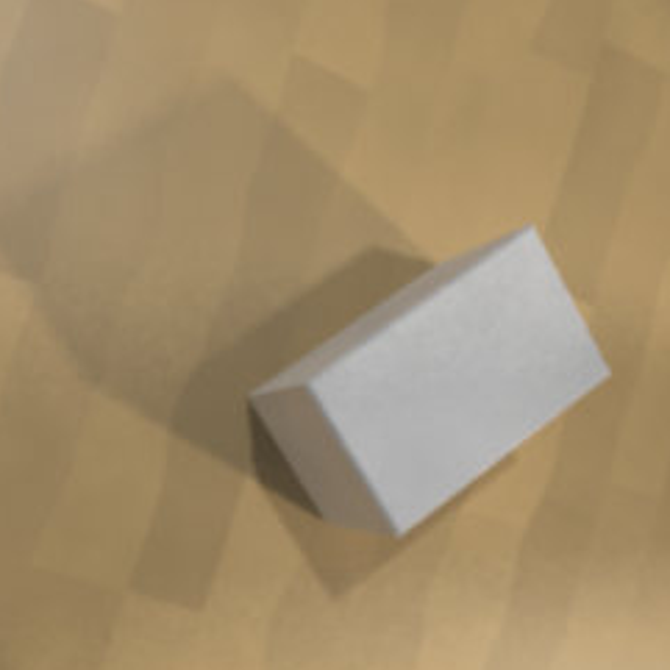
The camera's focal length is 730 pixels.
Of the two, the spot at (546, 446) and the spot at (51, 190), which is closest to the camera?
The spot at (51, 190).
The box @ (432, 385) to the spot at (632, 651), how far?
12 cm.
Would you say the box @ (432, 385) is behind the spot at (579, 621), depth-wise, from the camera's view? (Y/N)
N.
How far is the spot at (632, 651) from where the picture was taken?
22 cm.
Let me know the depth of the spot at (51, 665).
15 cm.
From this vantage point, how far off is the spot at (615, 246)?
23 cm.
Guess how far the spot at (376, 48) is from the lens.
20 cm.
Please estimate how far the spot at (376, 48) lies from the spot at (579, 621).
16 cm.
